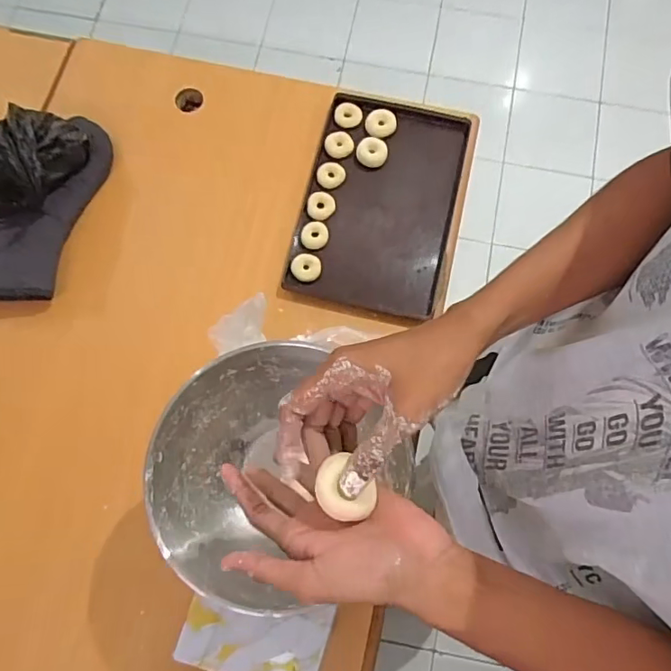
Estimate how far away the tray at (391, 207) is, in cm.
85.3
